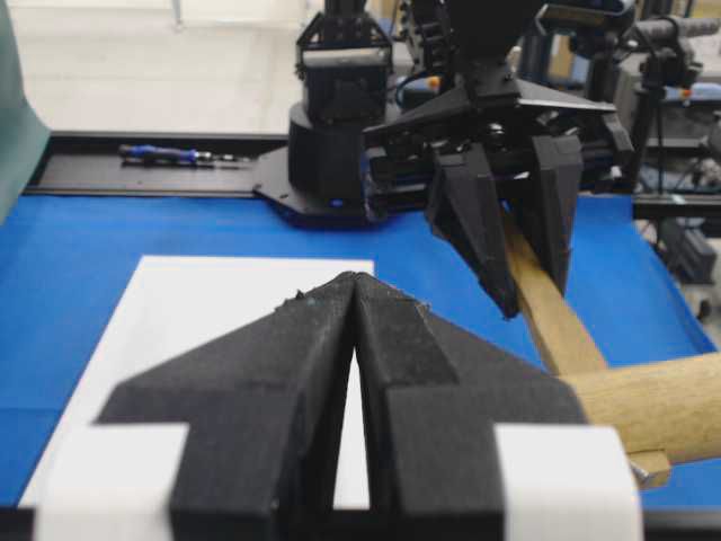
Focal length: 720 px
Next: the spot at pixel 312,77 or the spot at pixel 101,50, which is closer to the camera?
Answer:
spot at pixel 312,77
which is nearer, the spot at pixel 204,65 or the spot at pixel 295,150
Answer:
spot at pixel 295,150
Give an estimate of the distance between the spot at pixel 101,50 and the spot at pixel 112,43. (in cm) Digits only.
Answer:
11.3
Can you estimate how far the spot at pixel 204,65 is from the spot at pixel 230,319 in cm? Digits only.
Answer:
291.3
ok so the spot at pixel 367,89 and the spot at pixel 112,43, which one is further away from the camera in this shot
Answer:
spot at pixel 112,43
